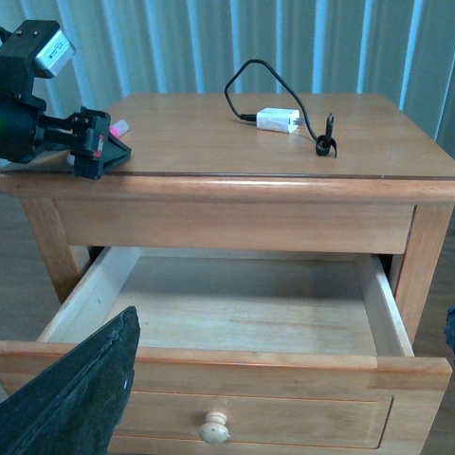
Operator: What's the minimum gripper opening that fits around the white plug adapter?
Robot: That'd be about 3.0 centimetres.
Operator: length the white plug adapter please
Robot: It measures roughly 5.3 centimetres.
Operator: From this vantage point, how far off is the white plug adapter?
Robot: About 47.5 centimetres.
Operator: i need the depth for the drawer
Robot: It's roughly 29.0 centimetres from the lens.
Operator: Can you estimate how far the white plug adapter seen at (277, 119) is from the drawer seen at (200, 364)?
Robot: About 31.3 centimetres, straight-line.
